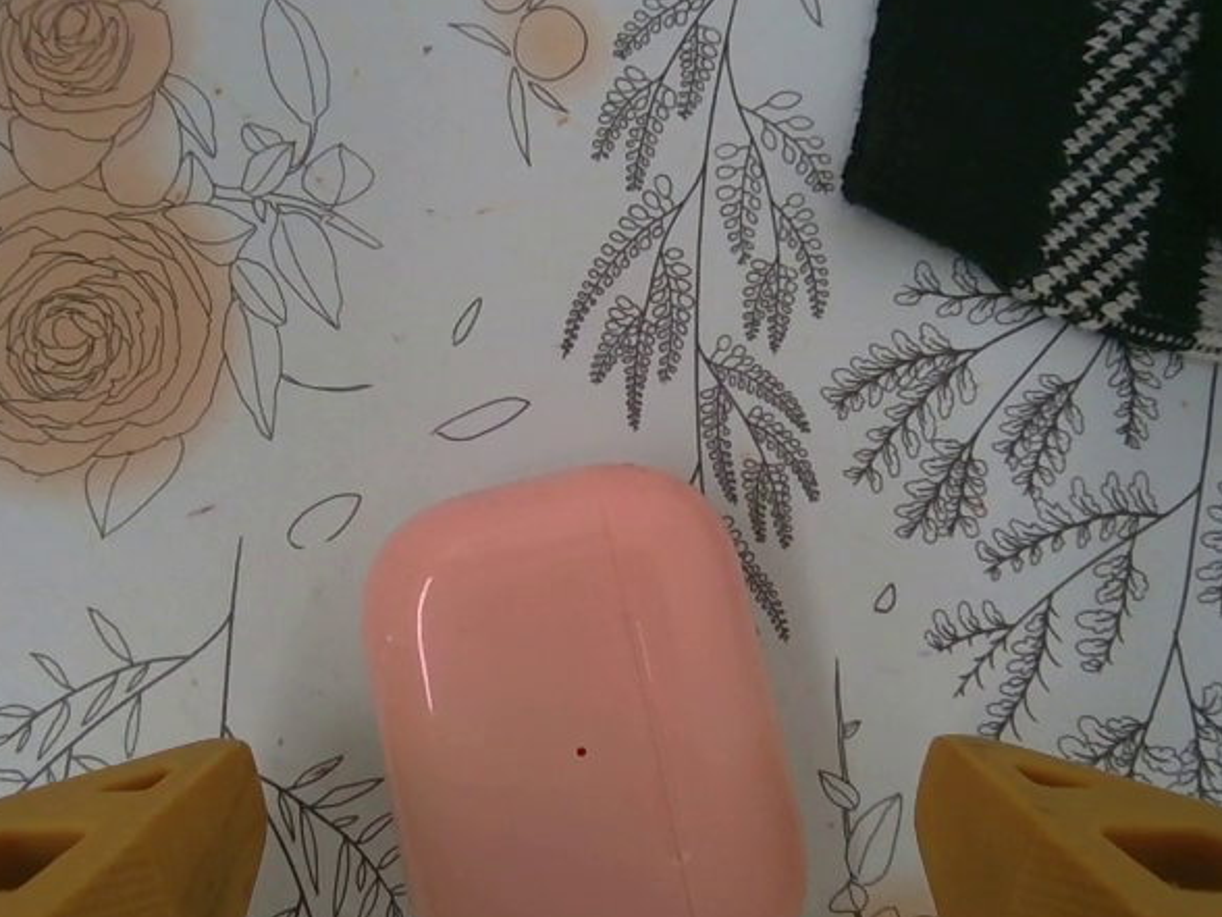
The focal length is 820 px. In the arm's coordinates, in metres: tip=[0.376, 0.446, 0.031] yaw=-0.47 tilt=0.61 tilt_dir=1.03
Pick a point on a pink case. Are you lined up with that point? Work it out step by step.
Pink case: pixel (585, 712)
Where the gripper would land, going straight down: (591, 779)
Gap right in the picture ≈ -0.001 m
Gap up in the picture ≈ 0.008 m
Picture right, in the arm's axes = (cos(yaw), sin(yaw)) = (cos(-0.47), sin(-0.47)) = (0.892, -0.453)
Picture up, in the arm's axes = (-sin(yaw), cos(yaw)) = (0.453, 0.892)
Move = gap right · picture right + gap up · picture up = -0.001 · (0.892, -0.453) + 0.008 · (0.453, 0.892) = (0.003, 0.008) m
Goal = tip + move = (0.376, 0.446) + (0.003, 0.008) = (0.379, 0.454) m
Distance to move = √(0.003² + 0.008²) = 0.009 m
Lined up (within 0.02 m)? 0.009 < 0.02, so yes
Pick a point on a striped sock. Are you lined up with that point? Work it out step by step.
Striped sock: pixel (1052, 129)
Where the gripper would land, going straight down: (591, 779)
Gap right in the picture ≈ 0.064 m
Gap up in the picture ≈ 0.084 m
Picture right, in the arm's axes = (cos(yaw), sin(yaw)) = (cos(-0.47), sin(-0.47)) = (0.892, -0.453)
Picture up, in the arm's axes = (-sin(yaw), cos(yaw)) = (0.453, 0.892)
Move = gap right · picture right + gap up · picture up = 0.064 · (0.892, -0.453) + 0.084 · (0.453, 0.892) = (0.095, 0.046) m
Goal = tip + move = (0.376, 0.446) + (0.095, 0.046) = (0.471, 0.492) m
Distance to move = √(0.095² + 0.046²) = 0.106 m
Lined up (within 0.02 m)? 0.106 ≥ 0.02, so no
